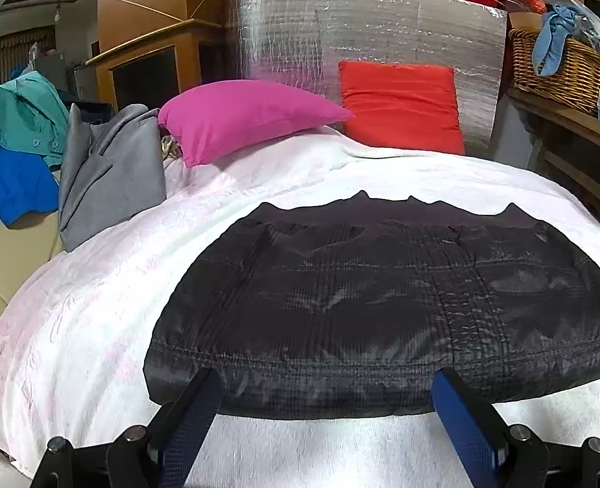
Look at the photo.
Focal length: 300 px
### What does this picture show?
It shows a gripper's view of a dark quilted garment laid out on a white-covered bed, with colourful cushions and household items behind it.

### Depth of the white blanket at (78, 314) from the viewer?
335 millimetres or so.

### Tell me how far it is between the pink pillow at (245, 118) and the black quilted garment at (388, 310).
The distance is about 495 millimetres.

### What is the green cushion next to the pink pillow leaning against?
The cushion next to the pink pillow is red, not green, and it leans against a shiny wrapped panel.

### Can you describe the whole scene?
A black quilted garment lies spread out on a bed with a white cover, and two dark gripper fingers reach in from the bottom edge. Behind it are a pink pillow and a red cushion, with a shiny plastic-wrapped panel at the back. Grey, teal and blue fabrics are piled on the left, and a wicker basket sits on a wooden surface on the right.

